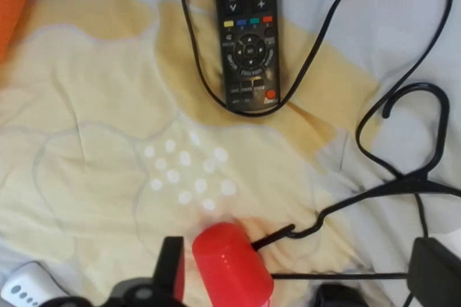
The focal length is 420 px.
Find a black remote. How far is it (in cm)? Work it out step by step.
Location: (242, 56)
Opposite edges: (222, 56), (278, 52)
Span in pixels = √((278 - 222)² + (56 - 52)²) = 56 px
Actual span ≈ 4.8 cm
Distance = focal length · actual span / span in pixels = 420 · 4.8 / 56 = 36.0 cm
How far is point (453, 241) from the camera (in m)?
0.45
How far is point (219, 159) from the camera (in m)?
0.42
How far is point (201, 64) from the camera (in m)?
0.38
